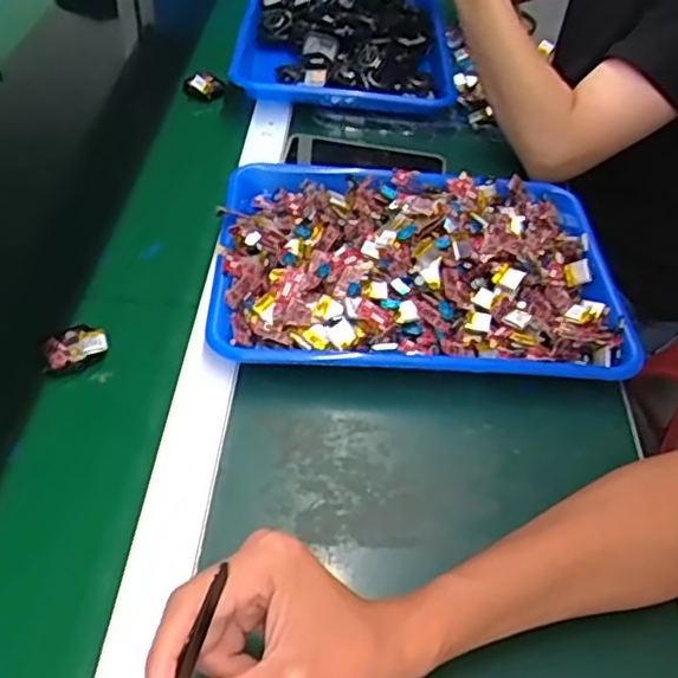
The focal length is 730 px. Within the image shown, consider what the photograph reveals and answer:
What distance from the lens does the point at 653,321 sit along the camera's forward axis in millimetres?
921

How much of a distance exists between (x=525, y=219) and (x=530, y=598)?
36.2 cm

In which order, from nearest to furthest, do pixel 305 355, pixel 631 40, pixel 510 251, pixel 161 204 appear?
1. pixel 305 355
2. pixel 510 251
3. pixel 631 40
4. pixel 161 204

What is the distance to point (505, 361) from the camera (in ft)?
1.743

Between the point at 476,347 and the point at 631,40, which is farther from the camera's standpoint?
the point at 631,40

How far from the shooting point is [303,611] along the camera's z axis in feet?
1.074

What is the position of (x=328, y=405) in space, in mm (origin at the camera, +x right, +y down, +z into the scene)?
(-8, 48, 529)

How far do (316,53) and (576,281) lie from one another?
1.353 feet

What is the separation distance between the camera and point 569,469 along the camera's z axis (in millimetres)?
506

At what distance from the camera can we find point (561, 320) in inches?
23.20

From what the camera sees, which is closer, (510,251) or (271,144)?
(510,251)

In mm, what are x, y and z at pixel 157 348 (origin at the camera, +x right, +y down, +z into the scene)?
(-139, 7, 558)

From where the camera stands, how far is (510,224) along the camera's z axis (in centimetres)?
63.5

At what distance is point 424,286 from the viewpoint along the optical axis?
577mm

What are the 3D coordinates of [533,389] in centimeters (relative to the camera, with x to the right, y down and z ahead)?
(14.3, 3.7, 53.6)

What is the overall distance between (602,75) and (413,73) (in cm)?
22.7

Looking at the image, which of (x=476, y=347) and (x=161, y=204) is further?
(x=161, y=204)

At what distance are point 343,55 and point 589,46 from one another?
0.954ft

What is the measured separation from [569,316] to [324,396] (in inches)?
8.57

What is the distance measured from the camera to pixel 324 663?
0.318m

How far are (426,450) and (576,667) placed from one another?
0.540ft

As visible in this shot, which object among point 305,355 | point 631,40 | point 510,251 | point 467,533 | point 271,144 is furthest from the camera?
point 271,144

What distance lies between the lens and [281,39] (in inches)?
34.04
